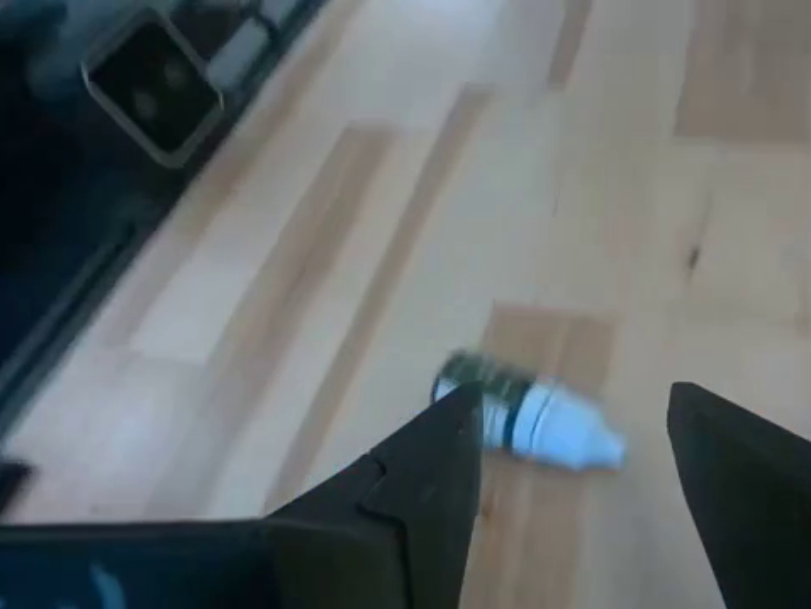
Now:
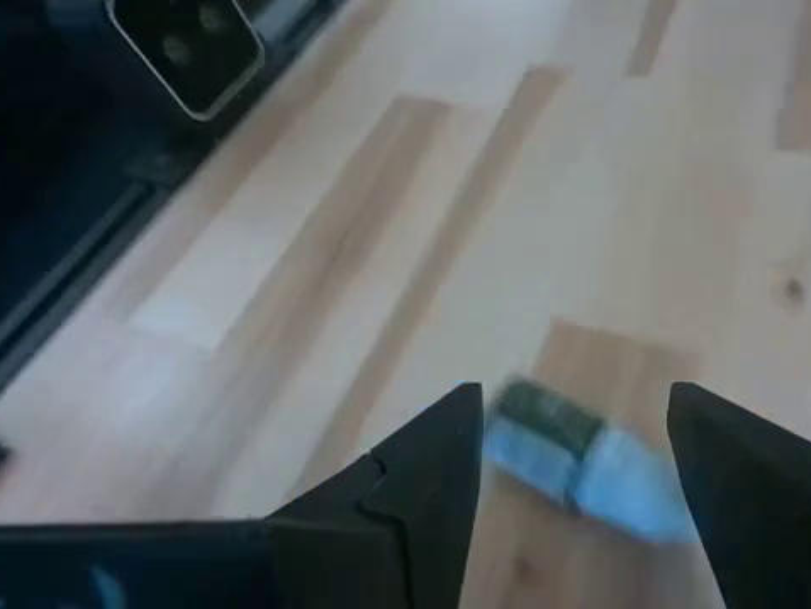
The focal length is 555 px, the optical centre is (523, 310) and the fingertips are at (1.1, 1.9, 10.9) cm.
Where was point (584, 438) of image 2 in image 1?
[520, 394]
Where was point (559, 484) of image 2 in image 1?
[500, 435]
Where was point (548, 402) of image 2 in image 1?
[488, 368]
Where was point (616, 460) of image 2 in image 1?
[548, 407]
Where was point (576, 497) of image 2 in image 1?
[515, 442]
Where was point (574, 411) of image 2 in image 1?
[511, 373]
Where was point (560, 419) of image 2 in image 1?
[499, 381]
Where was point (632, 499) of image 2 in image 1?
[563, 438]
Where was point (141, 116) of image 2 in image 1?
[119, 166]
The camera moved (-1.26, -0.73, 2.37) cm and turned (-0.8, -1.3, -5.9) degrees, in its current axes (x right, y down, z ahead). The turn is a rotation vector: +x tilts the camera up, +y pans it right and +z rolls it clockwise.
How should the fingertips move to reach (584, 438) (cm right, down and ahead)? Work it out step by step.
In image 1: (520, 394)
Lens distortion: small
Corrected for the turn = (520, 394) rotated by (0.8, 1.3, 5.9) degrees = (524, 386)
Shift in x = 524 − 584 = -60 px
Pixels from centre = 524 − 523 = 1 px
Depth = (focal length × move right − pixels from centre × move ahead) ÷ shift = (555 × (-1.26) − 1 × 2.37) ÷ (-60) = (-699.3 − 2.37) ÷ (-60) = -701.67 ÷ (-60) = 11.7 cm
Right of the camera = (x − centre x) × depth ÷ focal length = (584 − 523) × 11.7 ÷ 555 = 1.3 cm
Down from the camera = (y − centre y) × depth ÷ focal length = (438 − 310) × 11.7 ÷ 555 = 2.7 cm
Offset = (right, down, depth) − fingertips = (1.3, 2.7, 11.7) − (1.1, 1.9, 10.9) = (0.2, 0.8, 0.8) cm
Would closing now pinch that exact spot? maybe
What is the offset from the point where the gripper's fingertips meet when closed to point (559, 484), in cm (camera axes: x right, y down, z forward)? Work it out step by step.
In image 1: (500, 435)
Lens distortion: small
Corrected for the turn = (500, 435) rotated by (0.8, 1.3, 5.9) degrees = (500, 424)
Shift in y = 424 − 484 = -60 px
Pixels from centre = 424 − 310 = 114 px
Depth = (focal length × move down − pixels from centre × move ahead) ÷ shift = (555 × (-0.73) − 114 × 2.37) ÷ (-60) = (-405.15 − 270.18) ÷ (-60) = -675.33 ÷ (-60) = 11.3 cm
Right of the camera = (x − centre x) × depth ÷ focal length = (559 − 523) × 11.3 ÷ 555 = 0.7 cm
Down from the camera = (y − centre y) × depth ÷ focal length = (484 − 310) × 11.3 ÷ 555 = 3.5 cm
Offset = (right, down, depth) − fingertips = (0.7, 3.5, 11.3) − (1.1, 1.9, 10.9) = (-0.4, 1.6, 0.4) cm
Would closing now pinch that exact spot? maybe
